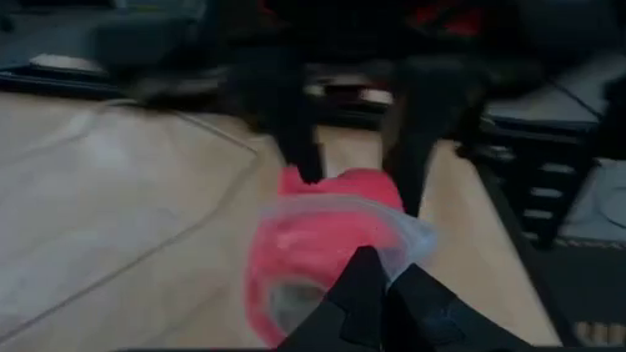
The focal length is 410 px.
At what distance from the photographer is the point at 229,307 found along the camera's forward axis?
1.031 ft

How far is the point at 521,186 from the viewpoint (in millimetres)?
622

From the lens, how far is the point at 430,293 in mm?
74

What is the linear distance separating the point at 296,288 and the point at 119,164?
17.14 inches

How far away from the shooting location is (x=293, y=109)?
0.463 feet

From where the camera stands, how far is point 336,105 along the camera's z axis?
620mm

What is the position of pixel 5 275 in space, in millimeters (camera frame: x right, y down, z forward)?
(-243, 79, 331)

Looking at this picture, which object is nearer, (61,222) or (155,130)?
(61,222)

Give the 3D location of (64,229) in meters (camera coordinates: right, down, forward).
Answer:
(-0.227, 0.049, 0.382)

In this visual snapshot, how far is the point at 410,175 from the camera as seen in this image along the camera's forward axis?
0.475ft

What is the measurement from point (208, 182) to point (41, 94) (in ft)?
1.17

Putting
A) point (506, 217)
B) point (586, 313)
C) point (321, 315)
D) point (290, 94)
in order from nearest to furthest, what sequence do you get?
point (321, 315), point (290, 94), point (506, 217), point (586, 313)

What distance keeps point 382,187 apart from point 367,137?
463 mm

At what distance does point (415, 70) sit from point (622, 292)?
1.73 meters

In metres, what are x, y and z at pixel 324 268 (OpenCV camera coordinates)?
(0.003, 0.025, 0.109)

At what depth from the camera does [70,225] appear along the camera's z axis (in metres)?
0.39

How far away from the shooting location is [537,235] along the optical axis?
66.4 centimetres

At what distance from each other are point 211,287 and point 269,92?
236 mm

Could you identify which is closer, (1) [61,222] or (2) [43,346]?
(2) [43,346]

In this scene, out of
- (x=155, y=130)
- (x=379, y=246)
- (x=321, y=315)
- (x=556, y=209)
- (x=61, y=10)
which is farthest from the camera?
(x=61, y=10)

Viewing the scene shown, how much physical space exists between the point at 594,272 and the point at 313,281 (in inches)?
69.90

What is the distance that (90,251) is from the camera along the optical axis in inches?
14.15

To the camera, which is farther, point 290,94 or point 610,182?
point 610,182
